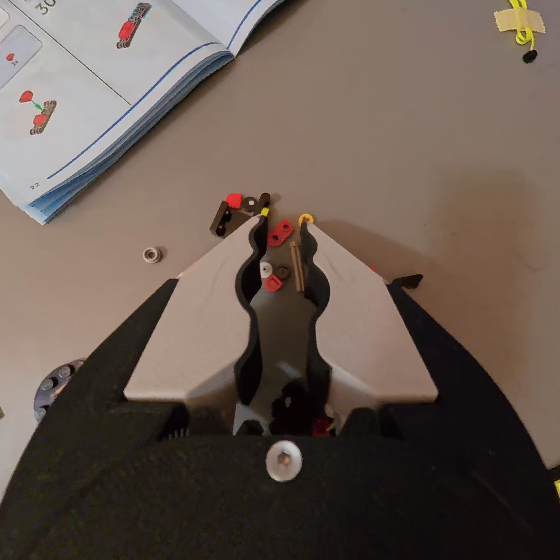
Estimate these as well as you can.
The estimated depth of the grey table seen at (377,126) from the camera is 16.8 centimetres.
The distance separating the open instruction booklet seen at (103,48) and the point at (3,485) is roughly 20.1 centimetres.
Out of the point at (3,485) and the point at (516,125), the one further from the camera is the point at (516,125).
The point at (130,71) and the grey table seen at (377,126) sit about 13.5 centimetres from each other.
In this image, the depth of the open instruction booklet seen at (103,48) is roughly 14.4 centimetres.
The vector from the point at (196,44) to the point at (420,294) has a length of 17.5 centimetres.
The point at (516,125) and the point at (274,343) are 19.7 centimetres apart.
